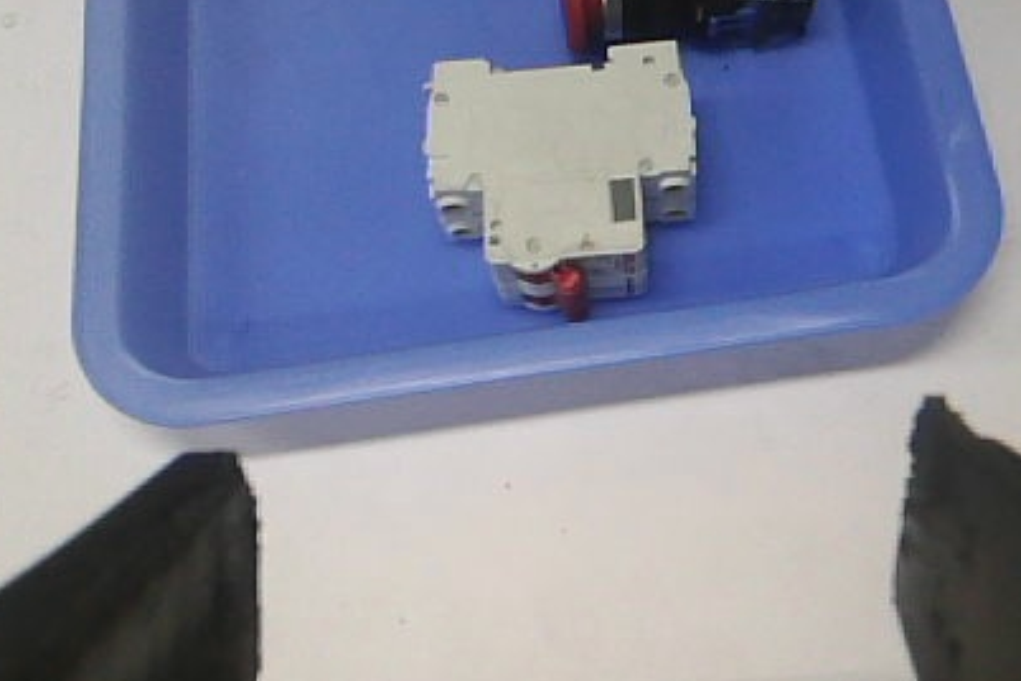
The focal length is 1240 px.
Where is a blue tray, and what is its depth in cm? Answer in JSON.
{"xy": [265, 265], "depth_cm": 38.2}
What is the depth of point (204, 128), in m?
0.404
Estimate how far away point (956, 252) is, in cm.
33.7
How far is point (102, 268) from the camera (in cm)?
35.5
